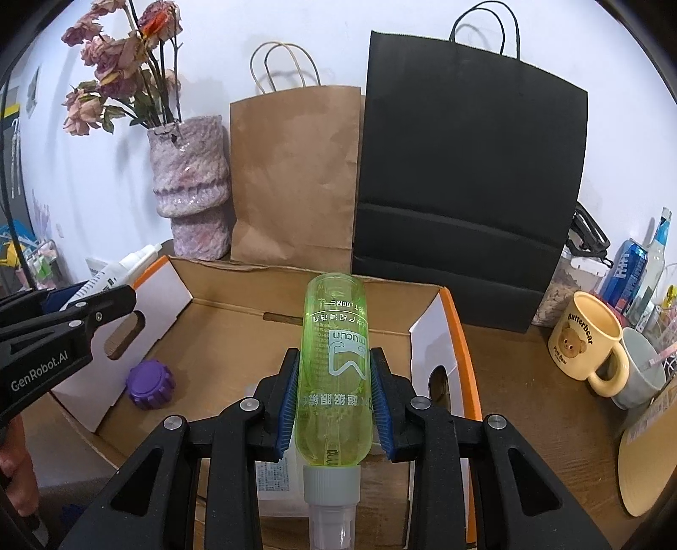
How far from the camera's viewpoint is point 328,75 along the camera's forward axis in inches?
10.88

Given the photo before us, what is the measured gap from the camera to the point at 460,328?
0.19 m

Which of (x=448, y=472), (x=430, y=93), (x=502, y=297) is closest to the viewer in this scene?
(x=448, y=472)

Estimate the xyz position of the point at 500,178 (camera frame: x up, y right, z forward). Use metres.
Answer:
(0.109, 0.167, 0.207)

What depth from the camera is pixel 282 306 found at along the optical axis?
28.8cm

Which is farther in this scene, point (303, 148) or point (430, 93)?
point (303, 148)

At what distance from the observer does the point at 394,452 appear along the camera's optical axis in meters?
0.06

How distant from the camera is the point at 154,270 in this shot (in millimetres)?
253

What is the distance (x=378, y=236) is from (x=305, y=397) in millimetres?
220

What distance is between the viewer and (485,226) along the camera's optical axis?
0.781 feet

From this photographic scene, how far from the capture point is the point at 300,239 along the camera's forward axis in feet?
1.14

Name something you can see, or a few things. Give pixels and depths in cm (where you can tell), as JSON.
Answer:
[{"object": "grey cup", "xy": [643, 368]}, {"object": "yellow bear mug", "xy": [586, 339]}, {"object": "wooden table", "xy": [529, 406], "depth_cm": 19.1}, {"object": "clear green bottle", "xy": [334, 364]}, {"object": "box", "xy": [237, 305], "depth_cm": 30.1}, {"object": "purple ridged cap", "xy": [150, 384], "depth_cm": 18.2}]

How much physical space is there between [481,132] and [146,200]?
0.67 metres

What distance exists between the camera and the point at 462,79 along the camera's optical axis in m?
0.17

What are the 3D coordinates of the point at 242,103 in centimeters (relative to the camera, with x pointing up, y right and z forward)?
(26.9, -13.6, 29.3)

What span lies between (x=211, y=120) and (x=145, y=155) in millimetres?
294

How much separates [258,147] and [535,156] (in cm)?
34.4

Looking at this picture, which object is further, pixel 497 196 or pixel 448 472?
pixel 497 196
